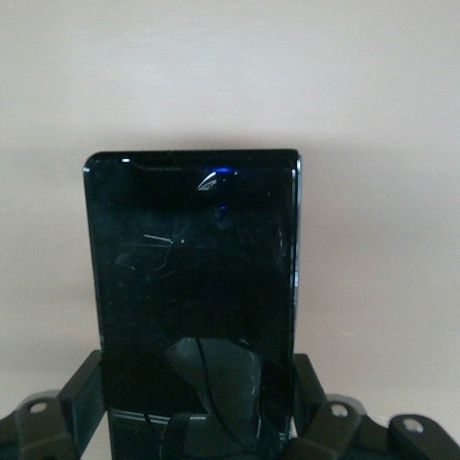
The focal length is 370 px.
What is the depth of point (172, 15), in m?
0.21
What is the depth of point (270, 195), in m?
0.12
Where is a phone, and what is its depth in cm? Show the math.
Pixel: (194, 229)
Opposite edges: (97, 305), (295, 304)
Size in pixels = √((295 − 97)² + (305 − 304)²) = 198 px
Actual size ≈ 7.5 cm
Distance from the camera = focal length × actual size ÷ size in pixels = 370 × 7.5 ÷ 198 = 14.0 cm
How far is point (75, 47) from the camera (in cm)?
21.3
